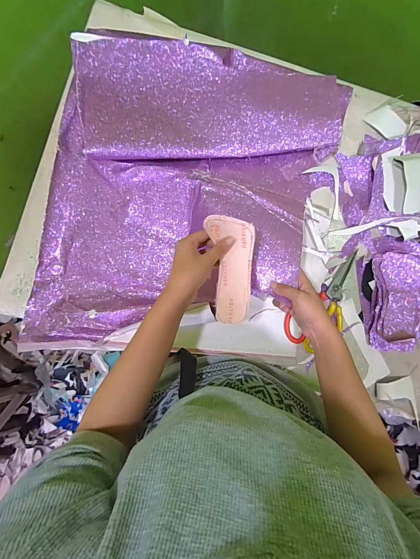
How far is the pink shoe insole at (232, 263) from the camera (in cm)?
41.1
